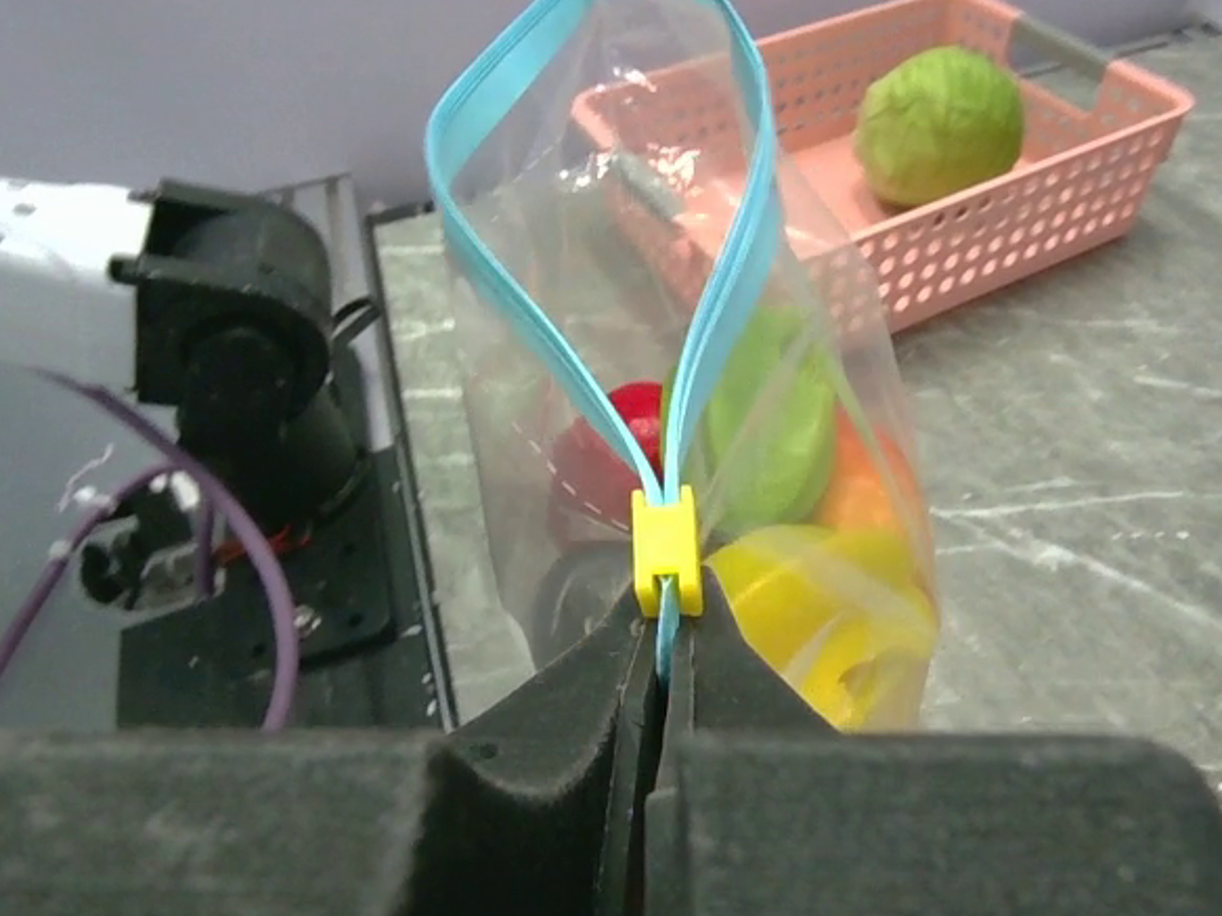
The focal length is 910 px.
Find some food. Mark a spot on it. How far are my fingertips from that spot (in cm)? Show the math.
Where the fingertips would meet: at (677, 584), depth: about 14.9 cm
Food: at (940, 116), depth: about 50.4 cm
Forward = object depth - fingertip depth = 50.4 - 14.9 = 35.5 cm
Right of the fingertips: about 13.2 cm
Down from the fingertips: about -21.5 cm
Distance = sqrt(forward^2 + right^2 + down^2) = sqrt(35.5^2 + 13.2^2 + (-21.5)^2) = 43.6 cm
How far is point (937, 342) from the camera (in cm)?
49.6
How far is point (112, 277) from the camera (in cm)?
31.4
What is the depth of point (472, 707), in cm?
36.6
